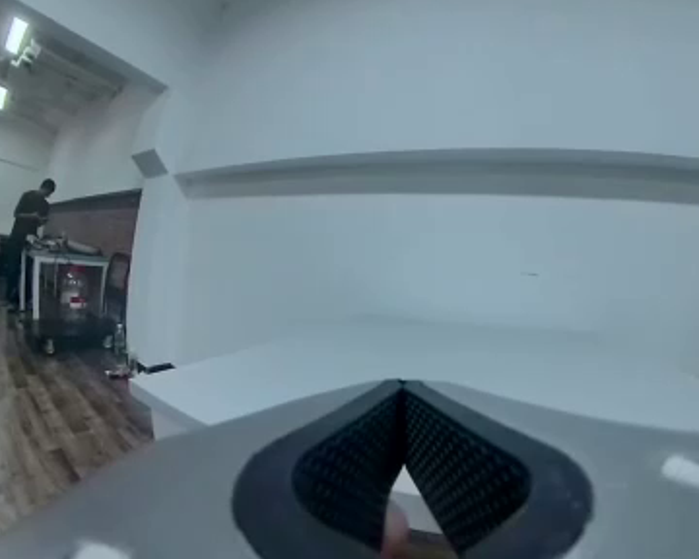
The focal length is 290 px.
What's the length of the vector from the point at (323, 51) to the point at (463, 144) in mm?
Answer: 965
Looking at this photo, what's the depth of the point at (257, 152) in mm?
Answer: 1473
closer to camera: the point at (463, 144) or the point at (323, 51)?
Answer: point at (463, 144)
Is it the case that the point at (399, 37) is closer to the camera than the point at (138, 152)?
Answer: Yes.
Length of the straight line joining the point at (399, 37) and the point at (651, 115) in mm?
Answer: 1164
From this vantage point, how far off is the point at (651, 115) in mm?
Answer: 628
